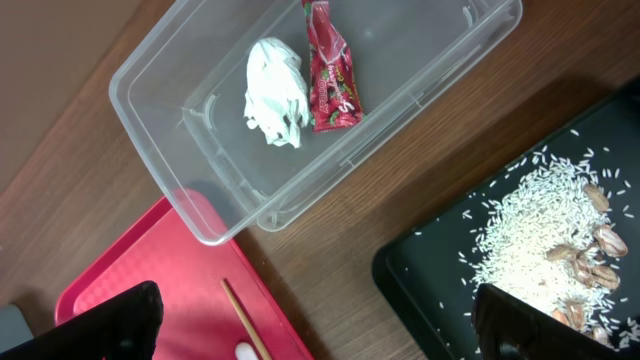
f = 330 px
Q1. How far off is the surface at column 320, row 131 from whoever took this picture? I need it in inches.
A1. Its depth is about 13.1 in.

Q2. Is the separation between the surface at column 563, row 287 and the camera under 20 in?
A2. Yes

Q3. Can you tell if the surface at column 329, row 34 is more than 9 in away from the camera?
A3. Yes

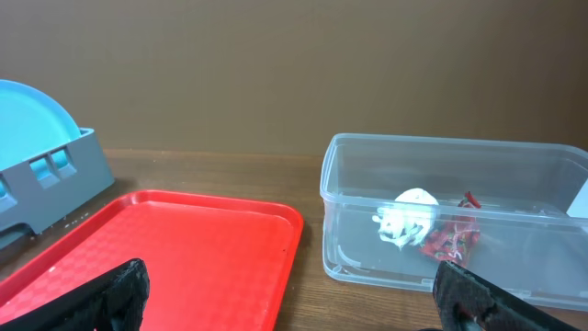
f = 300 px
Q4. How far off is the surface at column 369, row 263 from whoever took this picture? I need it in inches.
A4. Its depth is about 12.7 in.

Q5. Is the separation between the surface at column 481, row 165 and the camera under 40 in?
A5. Yes

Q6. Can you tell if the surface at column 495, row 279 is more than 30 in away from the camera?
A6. No

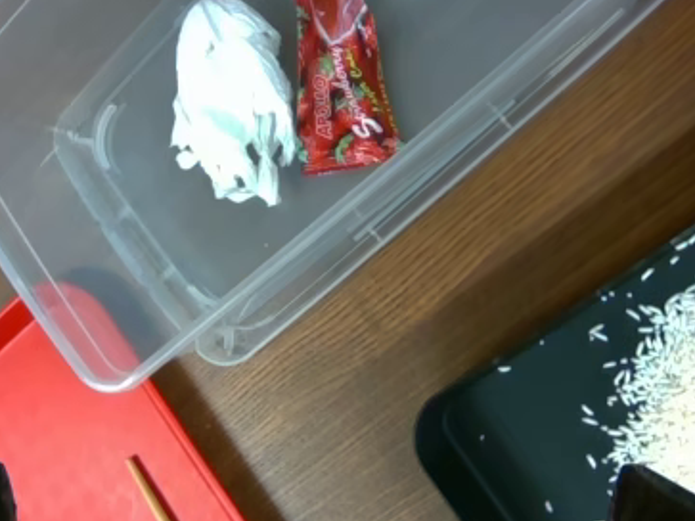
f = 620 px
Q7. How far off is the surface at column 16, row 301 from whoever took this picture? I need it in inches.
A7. Its depth is about 14.4 in.

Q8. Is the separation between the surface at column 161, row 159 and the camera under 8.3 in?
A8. No

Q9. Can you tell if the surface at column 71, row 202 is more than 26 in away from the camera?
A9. No

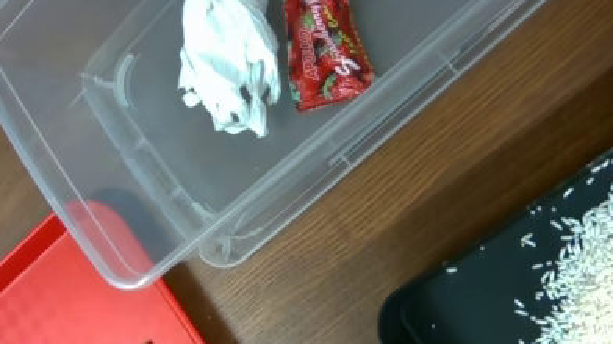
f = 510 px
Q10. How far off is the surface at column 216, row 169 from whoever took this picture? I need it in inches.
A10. Its depth is about 13.7 in.

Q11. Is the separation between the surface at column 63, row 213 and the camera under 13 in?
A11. Yes

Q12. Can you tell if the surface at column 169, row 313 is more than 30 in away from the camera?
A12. No

